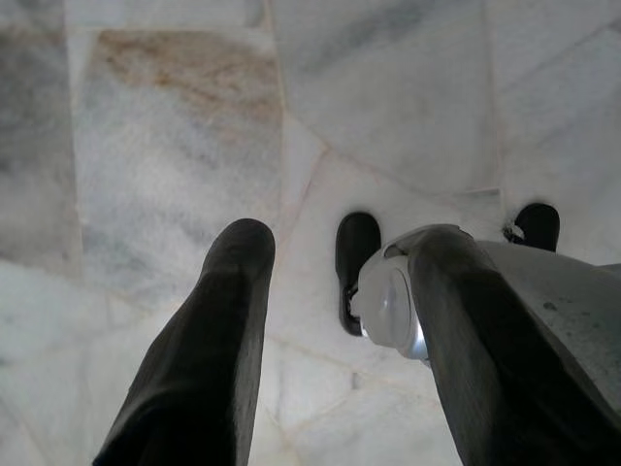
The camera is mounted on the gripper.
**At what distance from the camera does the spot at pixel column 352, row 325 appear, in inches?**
24.6 in.

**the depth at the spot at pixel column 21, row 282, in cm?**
63.8 cm.

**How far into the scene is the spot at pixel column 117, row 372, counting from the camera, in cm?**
66.9 cm.

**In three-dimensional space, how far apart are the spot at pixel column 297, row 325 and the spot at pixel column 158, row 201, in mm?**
300 mm.

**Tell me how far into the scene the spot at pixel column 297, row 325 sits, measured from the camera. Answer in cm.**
65.0 cm.

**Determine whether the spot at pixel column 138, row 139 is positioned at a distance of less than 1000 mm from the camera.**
Yep.

